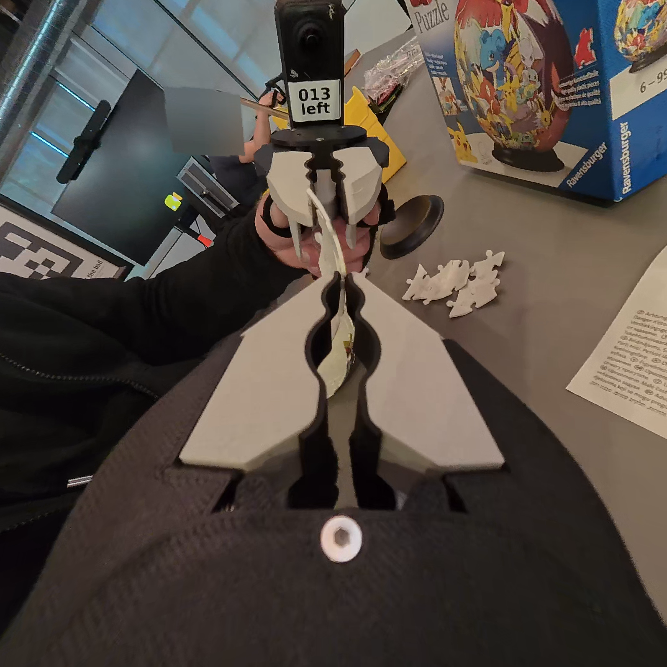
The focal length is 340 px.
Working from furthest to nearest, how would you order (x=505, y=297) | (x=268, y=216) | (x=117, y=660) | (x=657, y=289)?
(x=268, y=216), (x=505, y=297), (x=657, y=289), (x=117, y=660)

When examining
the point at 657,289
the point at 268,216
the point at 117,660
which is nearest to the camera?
the point at 117,660

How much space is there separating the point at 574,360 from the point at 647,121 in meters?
0.14

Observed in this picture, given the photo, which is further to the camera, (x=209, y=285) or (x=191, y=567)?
(x=209, y=285)

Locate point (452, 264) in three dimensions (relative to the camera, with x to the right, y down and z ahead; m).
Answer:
(0.108, -0.065, 0.298)

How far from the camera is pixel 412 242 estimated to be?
1.183 ft

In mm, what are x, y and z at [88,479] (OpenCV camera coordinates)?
(-185, 108, 270)

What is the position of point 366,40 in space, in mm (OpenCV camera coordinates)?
(436, -3814, 4041)

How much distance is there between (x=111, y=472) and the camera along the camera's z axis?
0.214 ft

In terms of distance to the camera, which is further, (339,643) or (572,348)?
(572,348)

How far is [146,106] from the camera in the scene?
302.6 centimetres

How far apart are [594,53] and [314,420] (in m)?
0.22

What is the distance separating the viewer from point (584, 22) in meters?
0.15

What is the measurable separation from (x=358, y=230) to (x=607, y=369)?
0.18 metres

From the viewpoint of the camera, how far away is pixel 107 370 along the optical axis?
1.165 ft

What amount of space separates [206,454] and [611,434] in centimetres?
18.4

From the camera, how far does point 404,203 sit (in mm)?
404

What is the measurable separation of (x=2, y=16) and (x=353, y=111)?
4.98m

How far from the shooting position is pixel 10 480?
25.2 centimetres

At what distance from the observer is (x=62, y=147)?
13.754 feet

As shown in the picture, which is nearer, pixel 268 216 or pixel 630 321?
pixel 630 321

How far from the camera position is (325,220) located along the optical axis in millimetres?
161

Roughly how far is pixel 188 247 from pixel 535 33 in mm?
4762
